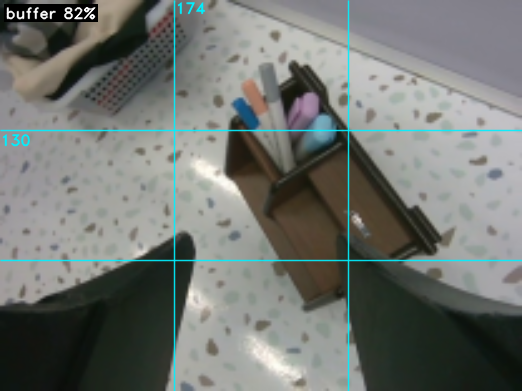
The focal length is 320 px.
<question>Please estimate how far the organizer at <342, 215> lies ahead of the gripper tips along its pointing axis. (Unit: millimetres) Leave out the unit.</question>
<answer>76</answer>
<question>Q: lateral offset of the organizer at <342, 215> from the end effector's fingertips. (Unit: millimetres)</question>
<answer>63 to the right</answer>
